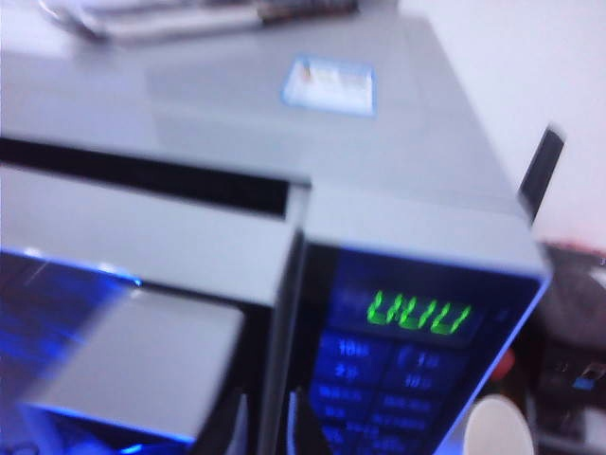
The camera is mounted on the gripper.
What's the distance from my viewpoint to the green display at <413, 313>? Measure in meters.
Around 0.147 m.

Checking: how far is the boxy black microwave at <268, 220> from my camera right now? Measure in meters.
It's about 0.138 m away.

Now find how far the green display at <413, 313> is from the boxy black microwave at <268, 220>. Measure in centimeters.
Around 5.9 cm.

